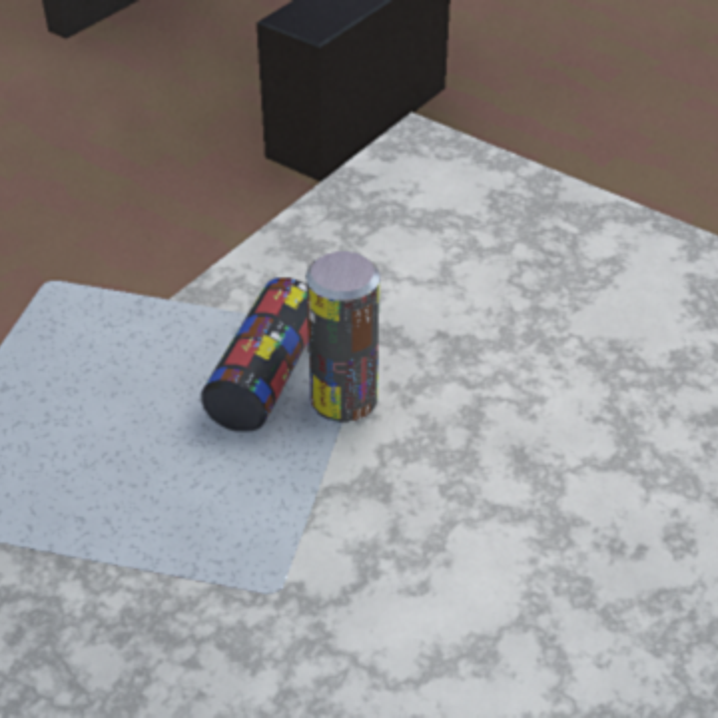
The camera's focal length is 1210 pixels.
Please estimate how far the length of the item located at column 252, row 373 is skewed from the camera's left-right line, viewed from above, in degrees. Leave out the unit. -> 72
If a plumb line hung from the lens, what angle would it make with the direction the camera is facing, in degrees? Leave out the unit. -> 46
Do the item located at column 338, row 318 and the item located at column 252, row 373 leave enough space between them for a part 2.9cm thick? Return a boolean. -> false
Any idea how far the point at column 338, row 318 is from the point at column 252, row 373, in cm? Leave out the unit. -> 8.9
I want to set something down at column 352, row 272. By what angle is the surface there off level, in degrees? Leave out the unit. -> 0
